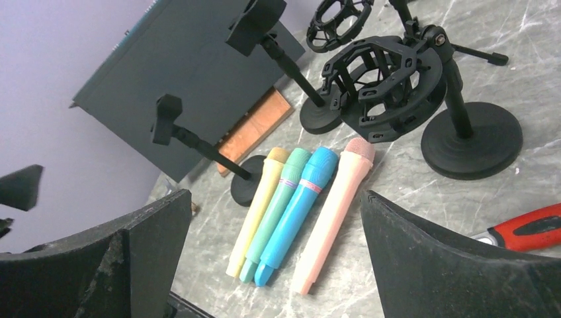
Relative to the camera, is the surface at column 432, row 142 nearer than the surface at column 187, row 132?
Yes.
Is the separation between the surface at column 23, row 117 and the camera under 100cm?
Yes.
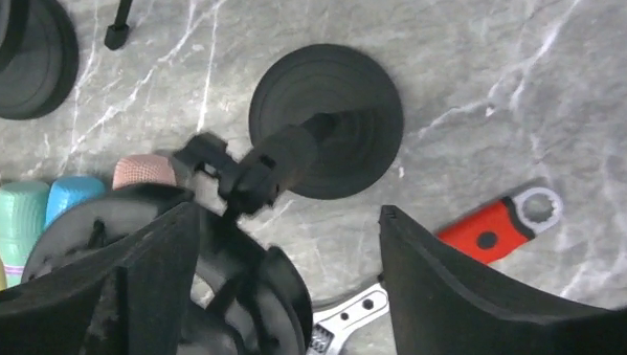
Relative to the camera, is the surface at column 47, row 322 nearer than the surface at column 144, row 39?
Yes.
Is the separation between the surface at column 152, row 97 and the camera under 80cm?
Yes.
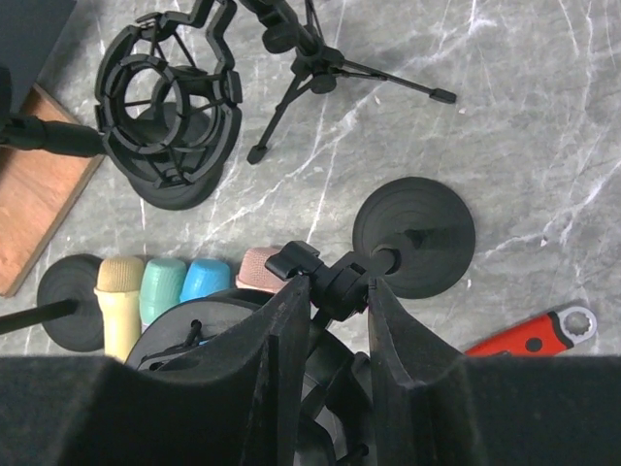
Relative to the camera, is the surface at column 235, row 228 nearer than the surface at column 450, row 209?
No.
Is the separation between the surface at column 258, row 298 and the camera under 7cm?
No.
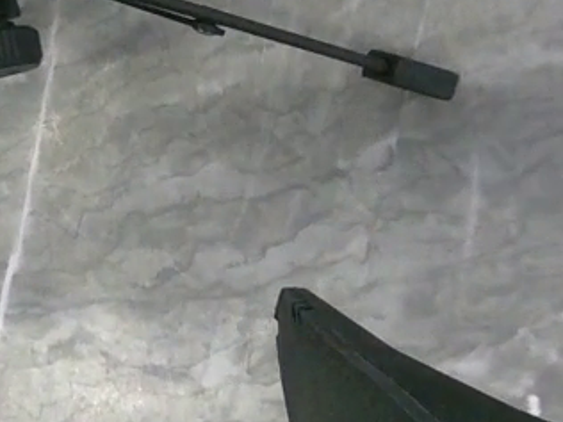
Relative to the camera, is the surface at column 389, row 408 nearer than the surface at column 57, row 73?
Yes.
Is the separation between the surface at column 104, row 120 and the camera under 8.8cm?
No.
